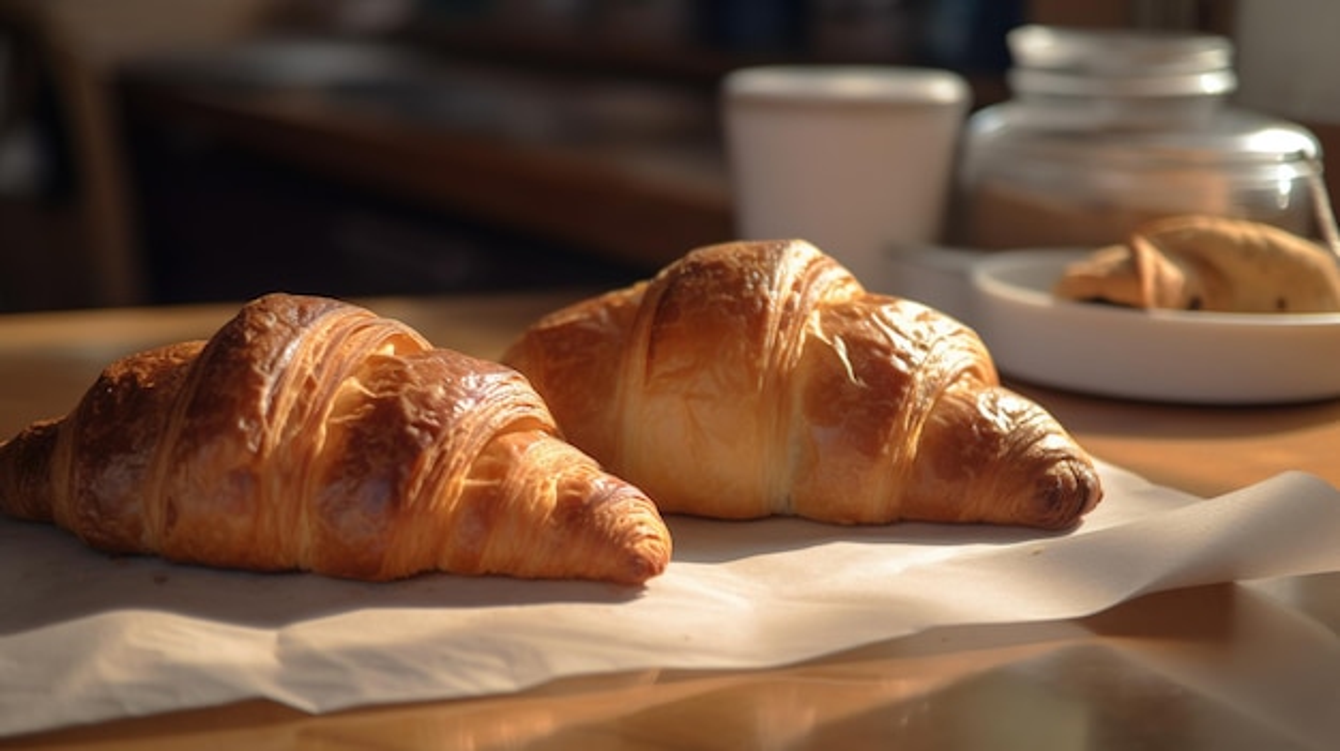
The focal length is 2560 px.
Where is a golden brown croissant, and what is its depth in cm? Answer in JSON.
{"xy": [799, 396], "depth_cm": 63.4}
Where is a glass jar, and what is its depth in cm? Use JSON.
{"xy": [1122, 142], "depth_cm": 83.1}
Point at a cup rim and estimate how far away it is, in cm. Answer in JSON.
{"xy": [846, 84], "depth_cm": 87.6}
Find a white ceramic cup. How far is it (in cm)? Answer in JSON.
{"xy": [844, 157], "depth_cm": 85.7}
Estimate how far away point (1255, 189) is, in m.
0.80
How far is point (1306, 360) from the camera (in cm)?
72.8
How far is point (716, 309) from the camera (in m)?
0.64
